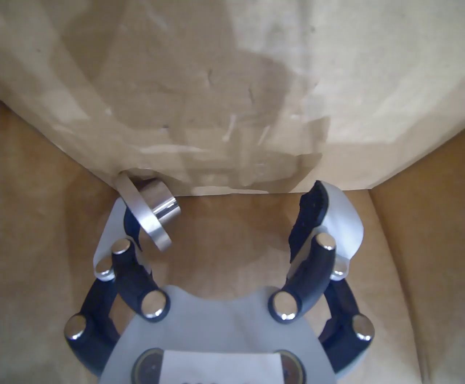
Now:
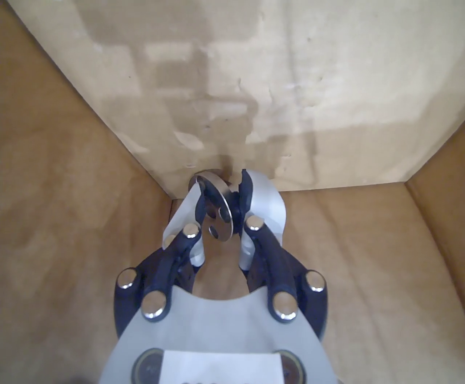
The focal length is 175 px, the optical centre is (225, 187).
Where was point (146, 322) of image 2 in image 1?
on the gripper
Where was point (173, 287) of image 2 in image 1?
on the gripper
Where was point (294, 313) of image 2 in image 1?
on the gripper
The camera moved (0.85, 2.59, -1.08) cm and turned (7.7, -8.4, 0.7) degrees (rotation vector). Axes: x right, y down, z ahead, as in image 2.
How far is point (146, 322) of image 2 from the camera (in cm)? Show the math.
In image 1: it moves with the camera, so can't triangulate
Estimated depth ≈ 5.5 cm
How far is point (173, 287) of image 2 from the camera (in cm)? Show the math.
In image 1: it moves with the camera, so can't triangulate
Estimated depth ≈ 6.5 cm
